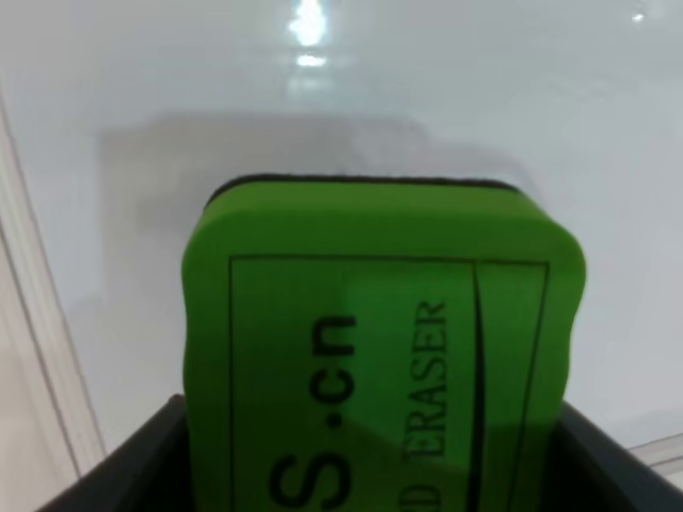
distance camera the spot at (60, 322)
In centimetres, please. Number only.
22.2
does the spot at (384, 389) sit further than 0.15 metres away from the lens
no
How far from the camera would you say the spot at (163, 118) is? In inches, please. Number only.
8.2
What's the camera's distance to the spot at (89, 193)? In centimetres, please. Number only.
21.1
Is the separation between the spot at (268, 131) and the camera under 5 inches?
no
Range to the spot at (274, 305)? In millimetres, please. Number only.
88
